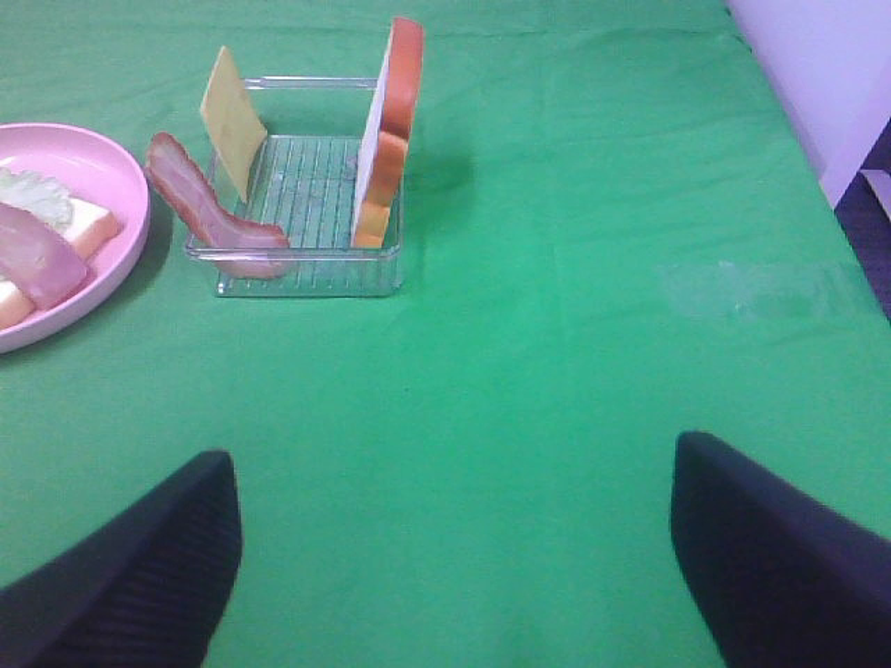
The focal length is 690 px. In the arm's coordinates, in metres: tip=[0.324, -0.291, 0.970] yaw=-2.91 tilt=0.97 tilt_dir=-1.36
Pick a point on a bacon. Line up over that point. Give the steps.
Bacon: pixel (38, 260)
Going straight down, the gripper lands: below the picture
Error right in the picture ~ -0.241 m
Error up in the picture ~ 0.233 m
Picture right, in the arm's axes = (cos(yaw), sin(yaw)) = (cos(-2.91), sin(-2.91)) = (-0.973, -0.230)
Picture up, in the arm's axes = (-sin(yaw), cos(yaw)) = (0.230, -0.973)
Move = error right * picture right + error up * picture up = -0.241 * (-0.973, -0.230) + 0.233 * (0.230, -0.973) = (0.288, -0.171) m
Target = tip + move = (0.324, -0.291) + (0.288, -0.171) = (0.612, -0.462) m
Length of the move = sqrt(0.288**2 + (-0.171)**2) = 0.335 m
Already lined up (within 0.02 m)? 0.335 >= 0.02, so no
